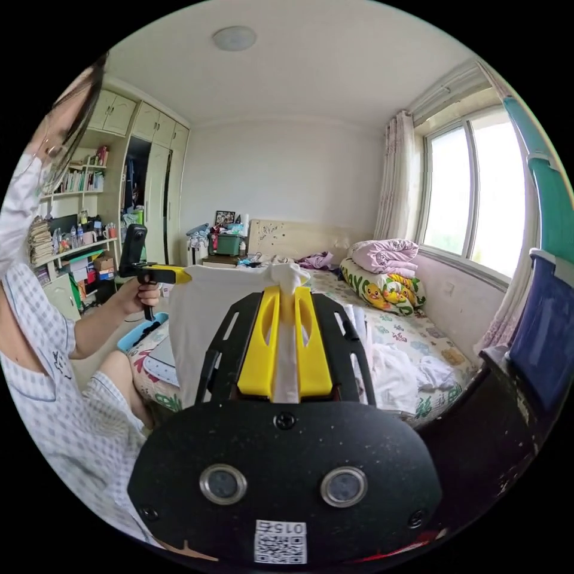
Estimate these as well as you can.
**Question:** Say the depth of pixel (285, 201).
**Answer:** About 2.62 m.

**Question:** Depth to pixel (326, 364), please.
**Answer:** Depth: 0.07 m.

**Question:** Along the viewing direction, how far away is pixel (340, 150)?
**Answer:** Approximately 2.20 m.

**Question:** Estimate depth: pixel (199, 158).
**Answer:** 2.31 m.

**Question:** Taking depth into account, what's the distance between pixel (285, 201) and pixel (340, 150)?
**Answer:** That's roughly 1.37 m.

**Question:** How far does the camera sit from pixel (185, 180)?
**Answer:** The camera is 2.47 m from pixel (185, 180).

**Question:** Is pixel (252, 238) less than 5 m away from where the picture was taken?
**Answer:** yes

